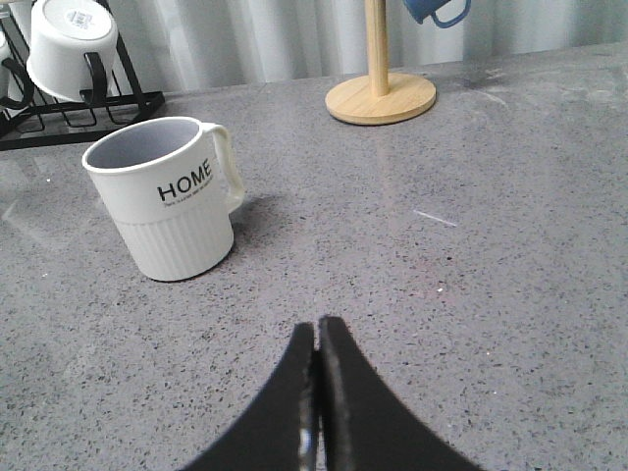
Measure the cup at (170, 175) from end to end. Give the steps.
Real size ≈ 11.8 cm
Edges: (141, 122), (217, 262)
Size in the image = √((217 − 141)² + (262 − 122)²) = 159 px
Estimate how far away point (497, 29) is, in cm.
67.6
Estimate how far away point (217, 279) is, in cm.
34.9
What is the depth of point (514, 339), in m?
0.267
